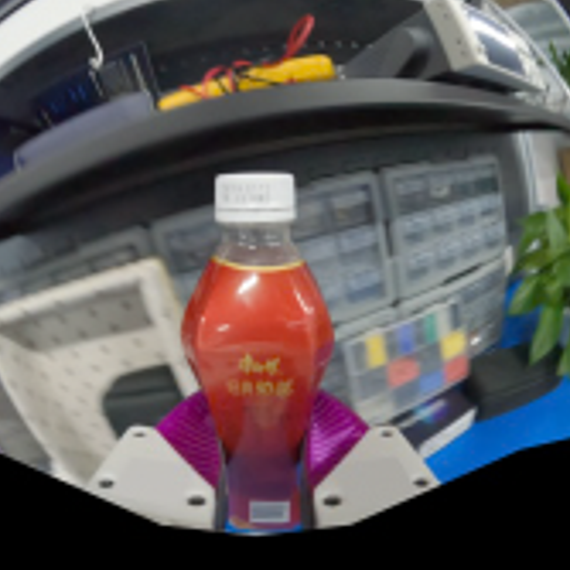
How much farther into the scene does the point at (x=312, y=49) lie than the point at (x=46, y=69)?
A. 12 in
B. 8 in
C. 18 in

B

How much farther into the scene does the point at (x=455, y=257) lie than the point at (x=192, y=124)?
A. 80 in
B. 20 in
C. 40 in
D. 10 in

D

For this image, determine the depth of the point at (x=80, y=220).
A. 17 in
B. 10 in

A

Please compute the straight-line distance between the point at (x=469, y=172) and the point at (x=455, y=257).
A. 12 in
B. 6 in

B

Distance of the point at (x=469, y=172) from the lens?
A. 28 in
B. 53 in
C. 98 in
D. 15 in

D

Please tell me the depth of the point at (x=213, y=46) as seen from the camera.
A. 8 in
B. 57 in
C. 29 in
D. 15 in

D

